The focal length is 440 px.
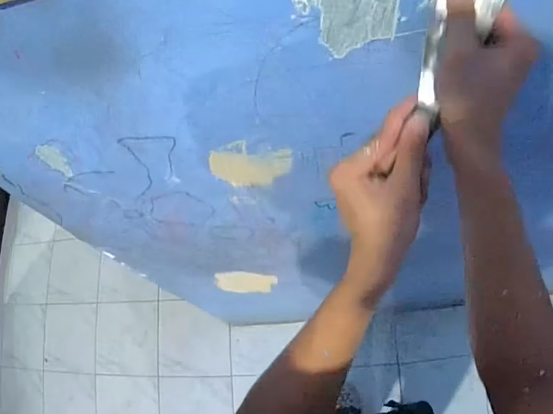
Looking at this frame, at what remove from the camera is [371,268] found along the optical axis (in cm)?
34.5

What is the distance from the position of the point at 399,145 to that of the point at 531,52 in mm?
125

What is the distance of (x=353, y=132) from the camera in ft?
1.576

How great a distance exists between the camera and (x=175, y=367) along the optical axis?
165.2 cm

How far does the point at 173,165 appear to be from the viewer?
1.761 ft

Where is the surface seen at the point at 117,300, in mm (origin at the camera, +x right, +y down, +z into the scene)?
(-711, 400, 1834)

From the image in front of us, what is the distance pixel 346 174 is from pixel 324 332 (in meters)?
0.139

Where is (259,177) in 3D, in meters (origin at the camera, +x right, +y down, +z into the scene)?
(-0.023, -0.038, 0.577)

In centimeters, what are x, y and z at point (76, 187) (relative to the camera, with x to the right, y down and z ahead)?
(-28.6, -3.0, 58.0)

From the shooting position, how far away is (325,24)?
1.090 ft

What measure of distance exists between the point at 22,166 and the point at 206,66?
1.060 feet

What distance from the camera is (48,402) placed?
1.726 meters

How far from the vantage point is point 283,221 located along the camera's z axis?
72.1 centimetres

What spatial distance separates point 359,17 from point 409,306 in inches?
50.58

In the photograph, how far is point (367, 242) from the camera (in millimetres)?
338

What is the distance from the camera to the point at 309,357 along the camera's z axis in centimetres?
37.6
